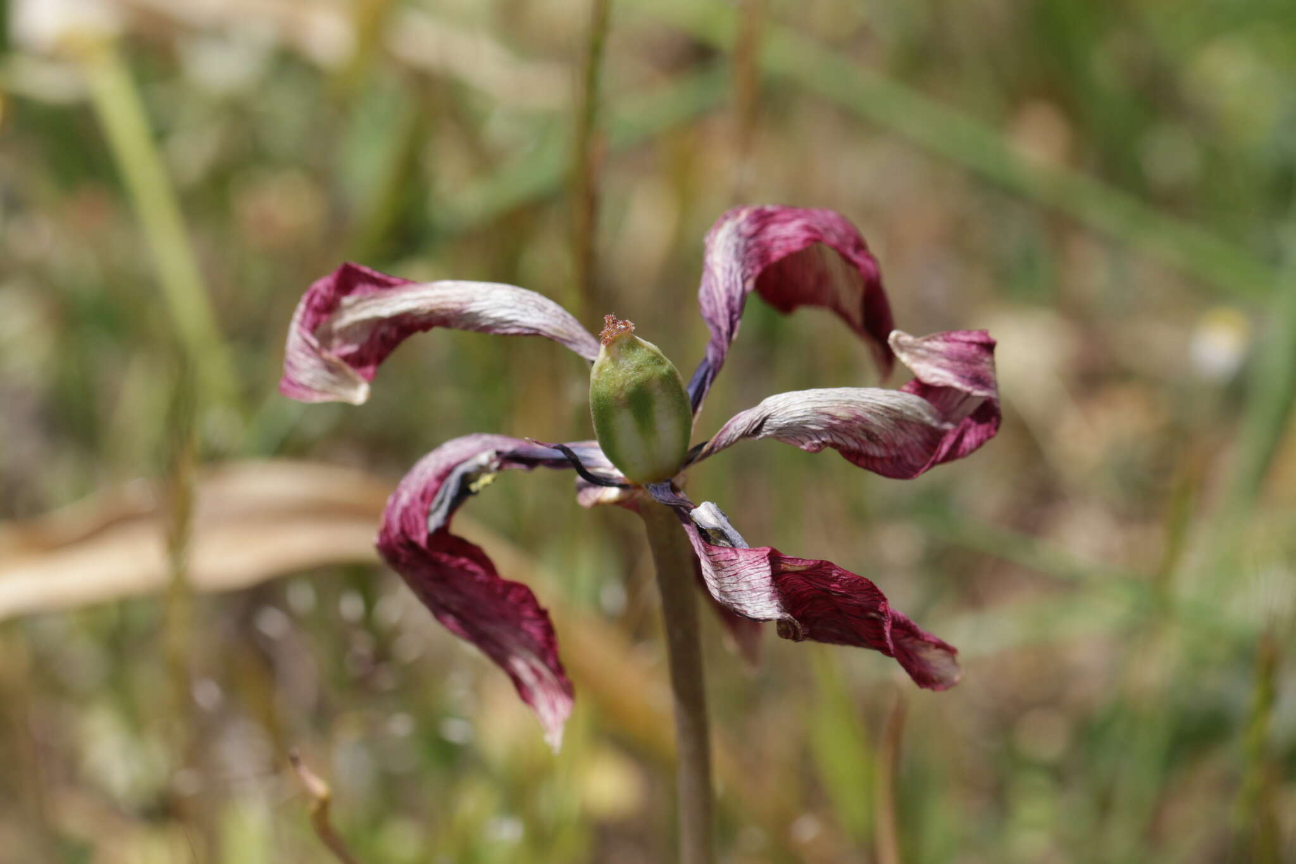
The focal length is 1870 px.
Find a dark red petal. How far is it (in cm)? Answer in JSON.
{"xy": [398, 314], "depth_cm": 18.4}
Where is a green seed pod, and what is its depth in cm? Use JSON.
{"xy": [639, 406], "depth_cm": 16.5}
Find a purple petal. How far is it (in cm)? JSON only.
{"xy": [471, 568], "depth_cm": 17.8}
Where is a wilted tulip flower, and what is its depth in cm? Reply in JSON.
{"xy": [664, 439], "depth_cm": 16.7}
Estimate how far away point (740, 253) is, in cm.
19.0
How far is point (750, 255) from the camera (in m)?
0.191
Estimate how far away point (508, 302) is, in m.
0.184
